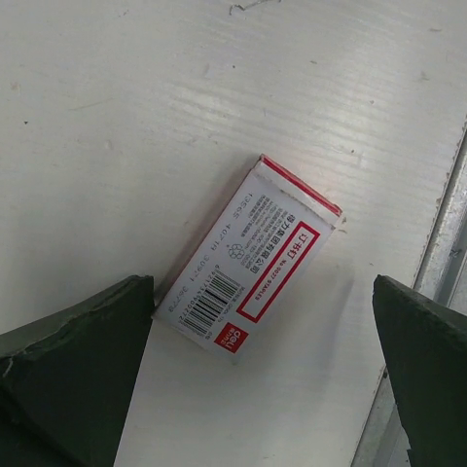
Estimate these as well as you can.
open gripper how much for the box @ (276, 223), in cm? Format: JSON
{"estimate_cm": 3.7}

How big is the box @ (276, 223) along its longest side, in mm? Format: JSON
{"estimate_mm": 74}

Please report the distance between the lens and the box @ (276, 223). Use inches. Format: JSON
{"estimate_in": 5.5}

